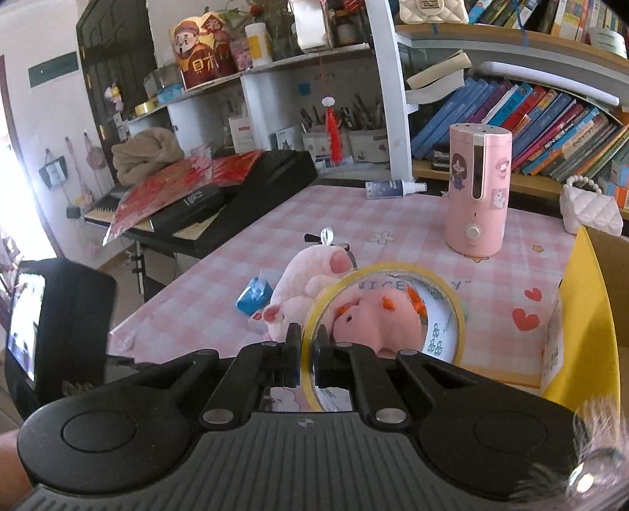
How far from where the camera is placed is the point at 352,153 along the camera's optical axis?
2.408 feet

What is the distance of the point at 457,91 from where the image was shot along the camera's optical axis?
0.449m

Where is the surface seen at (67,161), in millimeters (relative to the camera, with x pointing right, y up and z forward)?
(-1849, 778, 1645)

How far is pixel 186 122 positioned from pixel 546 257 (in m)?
1.133

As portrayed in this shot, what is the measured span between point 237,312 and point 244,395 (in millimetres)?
282

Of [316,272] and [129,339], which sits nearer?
[316,272]

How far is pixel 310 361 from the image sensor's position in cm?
11.0

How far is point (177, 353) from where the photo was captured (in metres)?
0.292

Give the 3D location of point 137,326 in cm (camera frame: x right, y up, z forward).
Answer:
(-22.1, -8.8, 34.1)

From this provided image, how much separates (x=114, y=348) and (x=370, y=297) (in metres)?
0.317

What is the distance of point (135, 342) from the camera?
0.315m

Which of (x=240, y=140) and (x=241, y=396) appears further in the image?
(x=240, y=140)

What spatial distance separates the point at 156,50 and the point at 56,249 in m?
1.702

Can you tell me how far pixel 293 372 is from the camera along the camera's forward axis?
0.093 meters

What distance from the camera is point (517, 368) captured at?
0.197 meters

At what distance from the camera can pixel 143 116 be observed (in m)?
1.001

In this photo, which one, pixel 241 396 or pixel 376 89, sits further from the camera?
pixel 376 89

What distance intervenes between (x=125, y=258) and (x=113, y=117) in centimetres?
122.3

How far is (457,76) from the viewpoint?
39.9 centimetres

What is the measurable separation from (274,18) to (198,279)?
68.7 centimetres

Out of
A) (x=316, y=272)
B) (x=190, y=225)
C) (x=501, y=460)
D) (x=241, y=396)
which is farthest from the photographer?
(x=190, y=225)

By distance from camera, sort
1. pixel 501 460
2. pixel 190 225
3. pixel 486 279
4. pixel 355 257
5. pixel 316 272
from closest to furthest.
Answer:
1. pixel 501 460
2. pixel 316 272
3. pixel 486 279
4. pixel 355 257
5. pixel 190 225

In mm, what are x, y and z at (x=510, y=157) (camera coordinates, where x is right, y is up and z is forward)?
(245, 121, 268)
